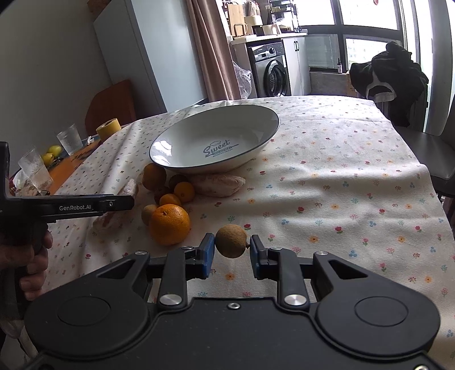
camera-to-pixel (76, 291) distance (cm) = 4.9
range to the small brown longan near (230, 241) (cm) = 13.5
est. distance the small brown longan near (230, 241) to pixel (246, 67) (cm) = 167.5
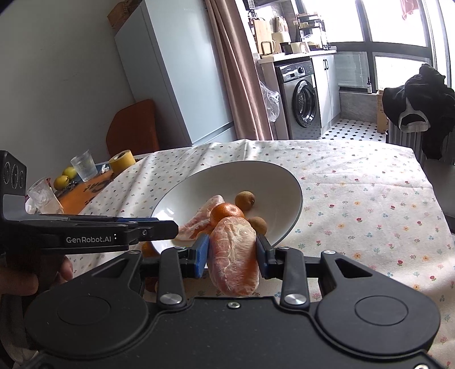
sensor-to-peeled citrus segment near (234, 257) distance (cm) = 11.4
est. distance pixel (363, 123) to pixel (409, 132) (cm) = 167.2
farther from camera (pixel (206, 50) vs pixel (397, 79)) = pixel (397, 79)
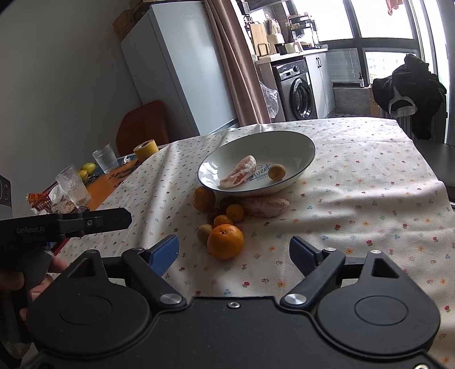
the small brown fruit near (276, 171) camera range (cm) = 32.9
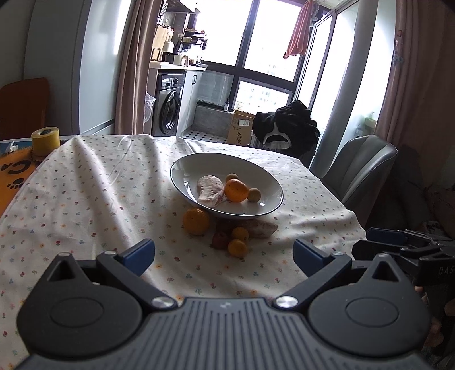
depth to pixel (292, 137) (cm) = 126.8
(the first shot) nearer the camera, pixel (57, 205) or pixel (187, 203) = pixel (57, 205)
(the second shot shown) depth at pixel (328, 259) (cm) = 8.0
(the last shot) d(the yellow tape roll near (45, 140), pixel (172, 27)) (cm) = 279.8
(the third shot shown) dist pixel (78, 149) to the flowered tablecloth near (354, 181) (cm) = 148.9
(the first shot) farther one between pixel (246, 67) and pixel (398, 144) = pixel (246, 67)
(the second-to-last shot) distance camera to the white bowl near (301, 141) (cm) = 36.7
